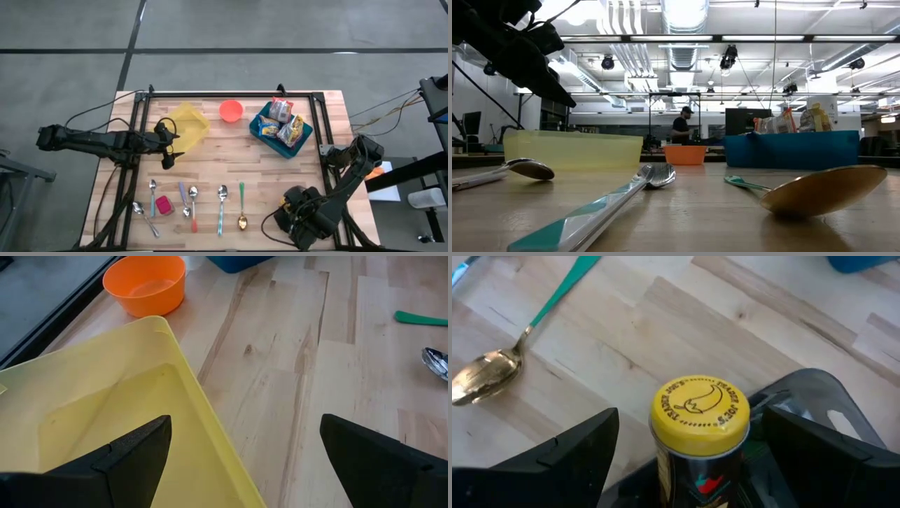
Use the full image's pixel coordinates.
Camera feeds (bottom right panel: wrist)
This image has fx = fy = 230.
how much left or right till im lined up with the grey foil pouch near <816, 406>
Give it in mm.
right: 91 mm
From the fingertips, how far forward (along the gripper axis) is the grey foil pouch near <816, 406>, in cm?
5.2 cm
